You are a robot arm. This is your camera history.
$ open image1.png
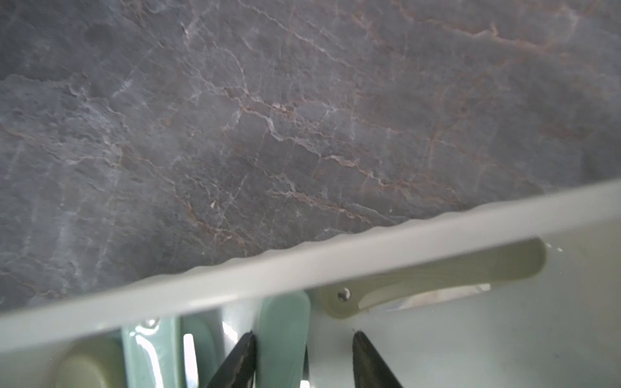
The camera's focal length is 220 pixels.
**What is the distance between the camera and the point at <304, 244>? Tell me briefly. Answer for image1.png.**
Approximately 0.103 metres.

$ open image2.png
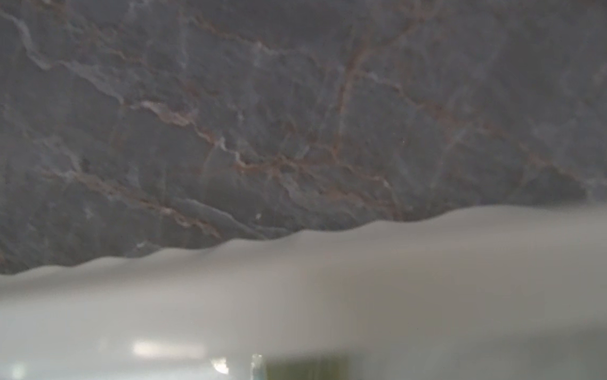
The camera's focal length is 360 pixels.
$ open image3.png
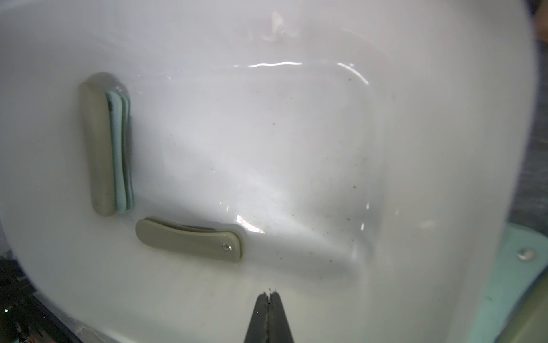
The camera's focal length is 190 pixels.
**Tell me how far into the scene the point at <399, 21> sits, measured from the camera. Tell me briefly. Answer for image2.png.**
Somewhere near 0.082 metres.

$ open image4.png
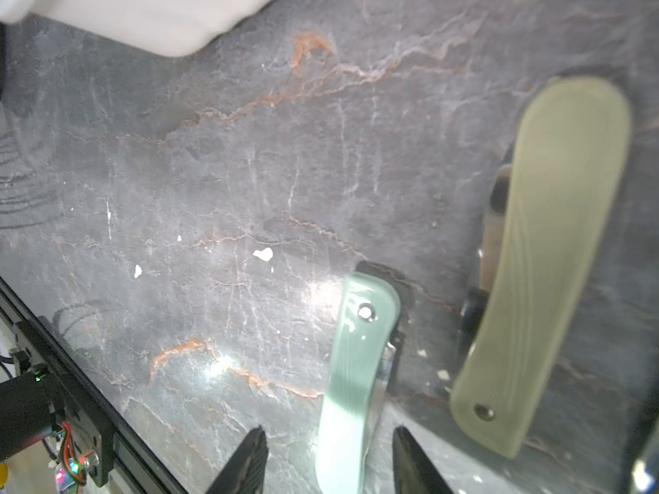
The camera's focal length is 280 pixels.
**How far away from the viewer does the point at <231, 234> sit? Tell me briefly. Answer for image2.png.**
0.089 metres.

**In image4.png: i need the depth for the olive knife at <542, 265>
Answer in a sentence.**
The olive knife at <542, 265> sits about 0.075 metres away.

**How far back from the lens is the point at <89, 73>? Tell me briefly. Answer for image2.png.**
Around 0.088 metres.

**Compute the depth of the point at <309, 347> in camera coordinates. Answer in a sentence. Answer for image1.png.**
I'd say 0.101 metres.

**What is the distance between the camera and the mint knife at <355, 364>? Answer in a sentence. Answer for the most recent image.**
I'd estimate 0.108 metres.

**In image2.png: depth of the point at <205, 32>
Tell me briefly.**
Estimated at 0.085 metres.

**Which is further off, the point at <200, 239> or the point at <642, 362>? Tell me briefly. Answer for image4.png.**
the point at <200, 239>

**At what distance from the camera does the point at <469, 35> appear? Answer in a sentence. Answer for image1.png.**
I'd say 0.107 metres.

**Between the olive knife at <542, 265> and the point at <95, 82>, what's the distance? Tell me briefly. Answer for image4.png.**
Around 0.260 metres.

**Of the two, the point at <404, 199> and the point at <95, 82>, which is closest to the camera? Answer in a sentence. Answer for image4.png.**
The point at <404, 199> is nearer.

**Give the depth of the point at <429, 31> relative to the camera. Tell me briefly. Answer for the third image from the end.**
Looks like 0.082 metres.

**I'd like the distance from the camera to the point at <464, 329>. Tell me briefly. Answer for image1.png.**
Somewhere near 0.101 metres.

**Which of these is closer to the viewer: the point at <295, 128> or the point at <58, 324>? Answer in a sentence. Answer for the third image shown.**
The point at <295, 128> is nearer.

